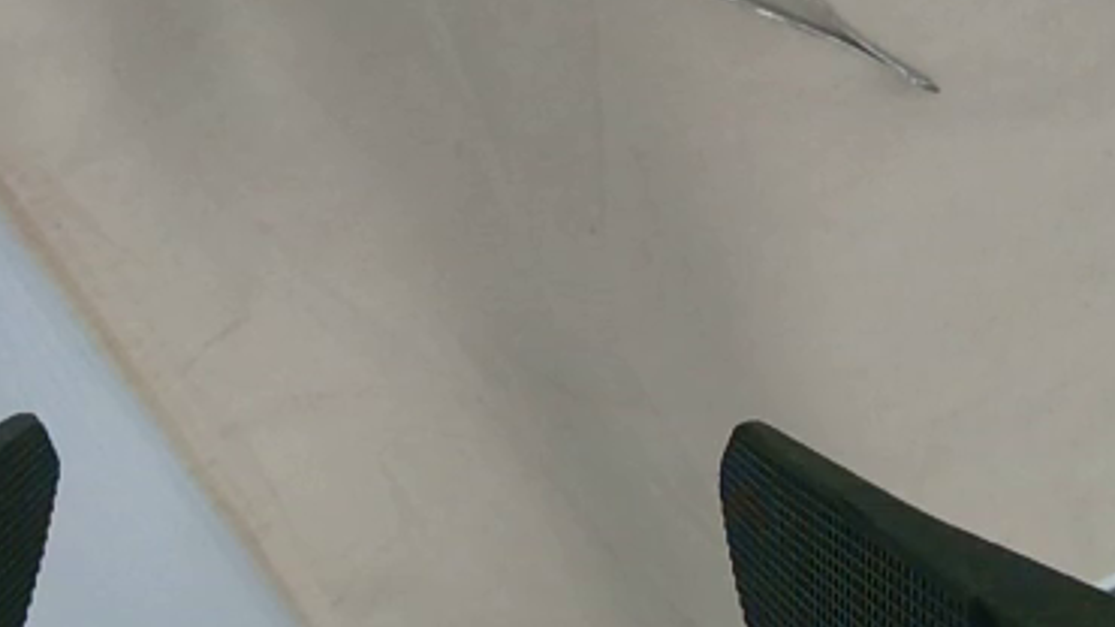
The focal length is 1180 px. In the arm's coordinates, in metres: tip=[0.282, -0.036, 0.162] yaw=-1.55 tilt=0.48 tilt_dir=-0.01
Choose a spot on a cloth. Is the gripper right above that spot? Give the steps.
Cloth: at (450, 218)
Going straight down, the gripper lands at: (380, 139)
Offset right in the image ≈ 0.018 m
Offset up in the image ≈ -0.020 m
Image right, in the arm's axes = (cos(yaw), sin(yaw)) = (cos(-1.55), sin(-1.55)) = (0.021, -1.000)
Image up, in the arm's axes = (-sin(yaw), cos(yaw)) = (1.000, 0.021)
Move = offset right · image right + offset up · image up = 0.018 · (0.021, -1.000) + (-0.020) · (1.000, 0.021) = (-0.020, -0.018) m
Target = tip + move = (0.282, -0.036) + (-0.020, -0.018) = (0.262, -0.054) m
Distance to move = √((-0.020)² + (-0.018)²) = 0.027 m
Lined up (within 0.02 m)? 0.027 ≥ 0.02, so no
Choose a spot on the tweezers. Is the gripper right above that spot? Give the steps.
Tweezers: at (827, 22)
Going straight down, the gripper lands at: (380, 139)
Offset right in the image ≈ 0.107 m
Offset up in the image ≈ 0.029 m
Image right, in the arm's axes = (cos(yaw), sin(yaw)) = (cos(-1.55), sin(-1.55)) = (0.021, -1.000)
Image up, in the arm's axes = (-sin(yaw), cos(yaw)) = (1.000, 0.021)
Move = offset right · image right + offset up · image up = 0.107 · (0.021, -1.000) + 0.029 · (1.000, 0.021) = (0.031, -0.106) m
Target = tip + move = (0.282, -0.036) + (0.031, -0.106) = (0.313, -0.142) m
Distance to move = √(0.031² + (-0.106)²) = 0.110 m
Lined up (within 0.02 m)? 0.110 ≥ 0.02, so no
